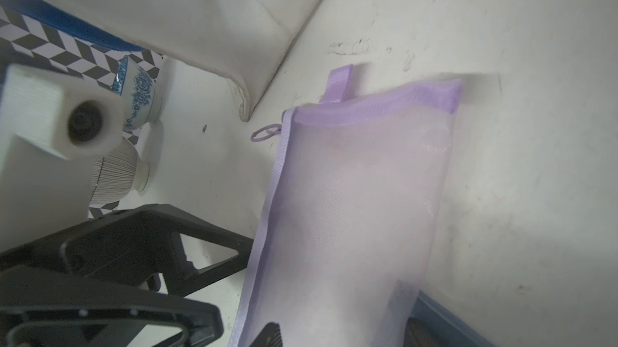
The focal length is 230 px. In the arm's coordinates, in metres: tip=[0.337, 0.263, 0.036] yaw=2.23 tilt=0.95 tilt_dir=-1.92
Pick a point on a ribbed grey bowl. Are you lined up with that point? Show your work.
Ribbed grey bowl: pixel (116, 179)
Going straight down, the gripper lands at: (328, 335)
Offset right in the image ≈ -0.373 m
Offset up in the image ≈ 0.146 m
Image right, in the arm's axes = (cos(yaw), sin(yaw)) = (cos(2.23), sin(2.23)) = (-0.612, 0.790)
Image up, in the arm's axes = (-sin(yaw), cos(yaw)) = (-0.790, -0.612)
Move = offset right × image right + offset up × image up = -0.373 × (-0.612, 0.790) + 0.146 × (-0.790, -0.612) = (0.113, -0.384) m
Goal = tip + move = (0.337, 0.263) + (0.113, -0.384) = (0.450, -0.121) m
Distance to move = √(0.113² + (-0.384)²) = 0.400 m
Lined up (within 0.02 m)? 0.400 ≥ 0.02, so no
